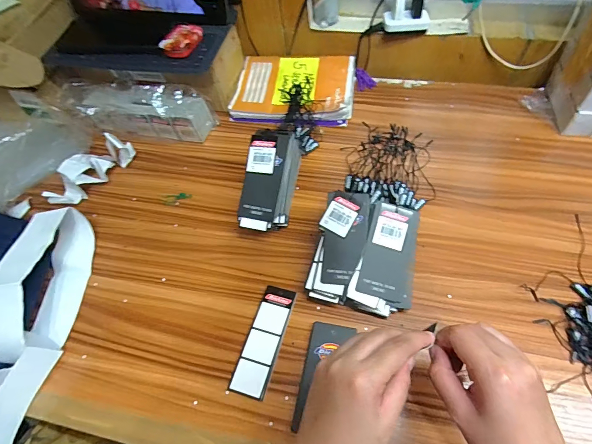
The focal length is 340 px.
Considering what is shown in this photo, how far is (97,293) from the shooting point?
17.47 inches

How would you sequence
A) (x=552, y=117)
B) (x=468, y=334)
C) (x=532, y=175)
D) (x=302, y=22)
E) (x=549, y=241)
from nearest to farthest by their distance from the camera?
(x=468, y=334), (x=549, y=241), (x=532, y=175), (x=552, y=117), (x=302, y=22)

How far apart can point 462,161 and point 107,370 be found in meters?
0.536

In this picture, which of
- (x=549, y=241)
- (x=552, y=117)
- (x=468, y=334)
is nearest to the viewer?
(x=468, y=334)

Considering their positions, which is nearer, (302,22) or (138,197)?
(138,197)

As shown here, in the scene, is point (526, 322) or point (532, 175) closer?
point (526, 322)

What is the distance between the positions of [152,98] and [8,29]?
0.222 meters

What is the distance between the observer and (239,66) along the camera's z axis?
62.1 cm

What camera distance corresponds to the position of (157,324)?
413mm

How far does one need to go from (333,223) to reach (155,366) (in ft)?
0.853

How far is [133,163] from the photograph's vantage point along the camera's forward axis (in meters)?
0.561

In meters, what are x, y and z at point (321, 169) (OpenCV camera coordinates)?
(0.040, -0.079, 0.507)

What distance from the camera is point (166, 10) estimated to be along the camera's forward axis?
54.8 cm

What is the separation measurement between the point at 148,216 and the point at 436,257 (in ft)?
1.324

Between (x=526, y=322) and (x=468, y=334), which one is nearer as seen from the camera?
(x=468, y=334)

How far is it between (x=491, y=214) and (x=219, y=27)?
0.489 meters

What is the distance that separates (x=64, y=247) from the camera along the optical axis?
0.467 metres

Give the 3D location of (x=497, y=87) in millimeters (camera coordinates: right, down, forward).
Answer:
(348, -231, 559)

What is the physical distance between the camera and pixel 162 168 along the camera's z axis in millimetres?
548

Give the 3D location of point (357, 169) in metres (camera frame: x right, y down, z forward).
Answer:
(0.093, -0.078, 0.499)

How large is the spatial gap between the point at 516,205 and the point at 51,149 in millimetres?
705

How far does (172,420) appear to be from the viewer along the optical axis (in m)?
0.357

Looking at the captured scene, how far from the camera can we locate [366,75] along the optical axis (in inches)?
23.80
